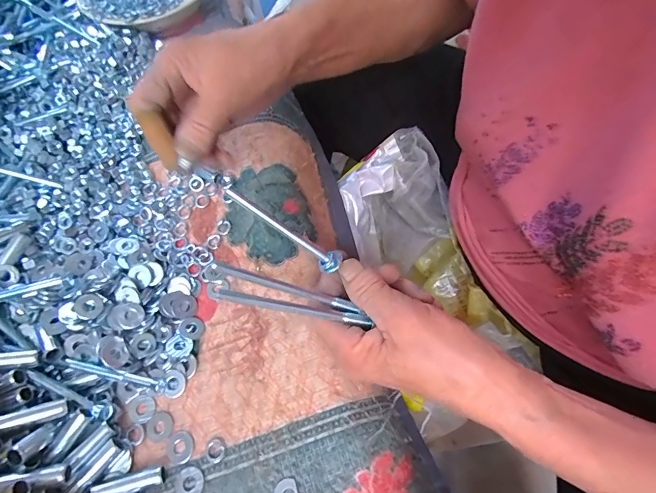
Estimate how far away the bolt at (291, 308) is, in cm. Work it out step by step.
Opposite edges: (209, 292), (373, 322)
Physical span ~ 10.0 cm
Span in the image = sqrt((373 - 209)**2 + (322 - 292)**2) = 167 px
Focal length ~ 380 px
Distance = focal length * physical span / span in the image = 380 * 10.0 / 167 = 22.8 cm
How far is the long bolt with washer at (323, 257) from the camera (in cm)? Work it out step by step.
Opposite edges: (223, 190), (343, 262)
Physical span ~ 9.1 cm
Span in the image = sqrt((343 - 223)**2 + (262 - 190)**2) = 140 px
Distance = focal length * physical span / span in the image = 380 * 9.1 / 140 = 24.7 cm
